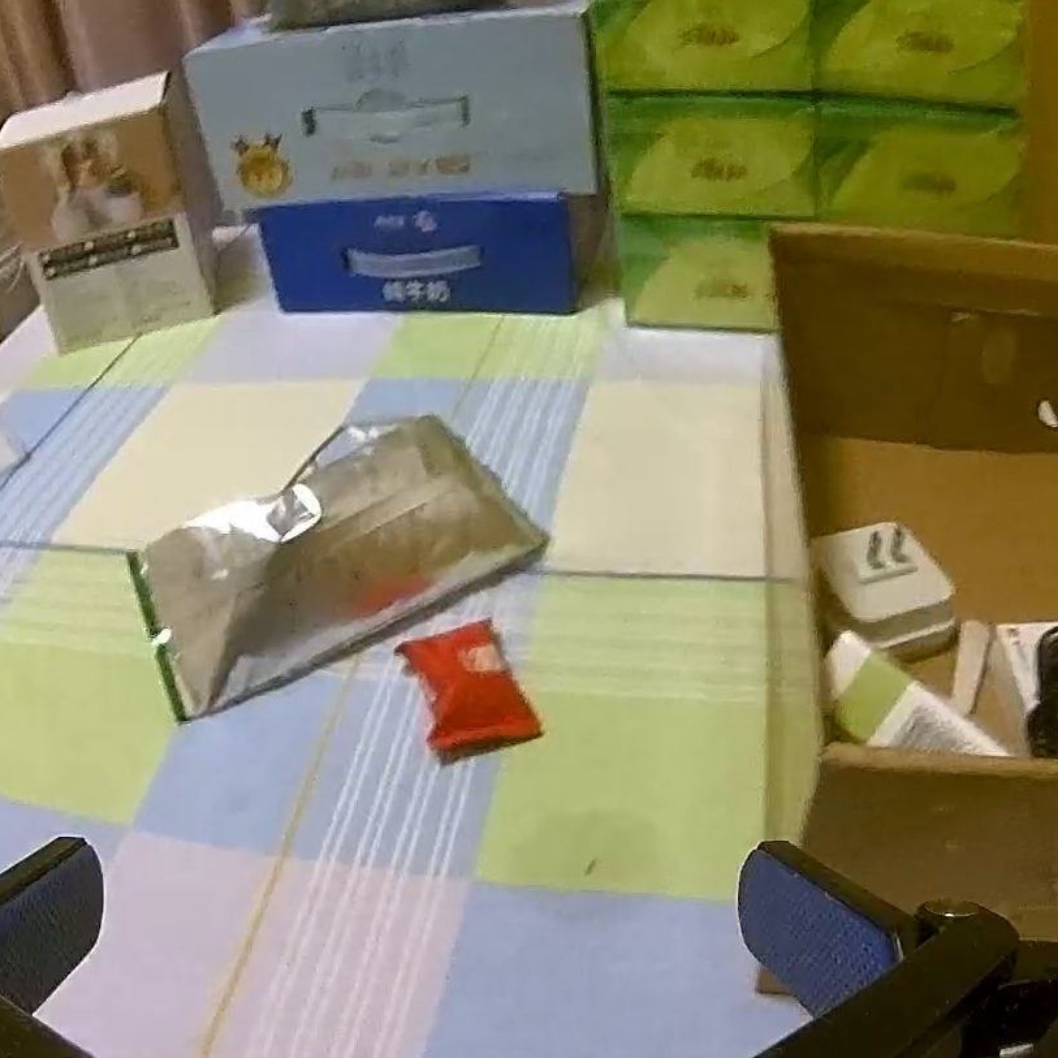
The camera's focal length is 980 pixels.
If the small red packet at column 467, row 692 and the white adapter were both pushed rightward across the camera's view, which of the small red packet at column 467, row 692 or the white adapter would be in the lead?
the white adapter
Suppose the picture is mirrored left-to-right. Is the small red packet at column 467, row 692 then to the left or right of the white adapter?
right
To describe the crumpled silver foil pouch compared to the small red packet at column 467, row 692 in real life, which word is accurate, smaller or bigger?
bigger
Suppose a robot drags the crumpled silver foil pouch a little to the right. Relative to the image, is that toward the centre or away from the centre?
toward the centre
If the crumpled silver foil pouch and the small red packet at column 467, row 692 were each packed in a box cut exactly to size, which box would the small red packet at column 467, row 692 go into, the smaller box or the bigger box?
the smaller box
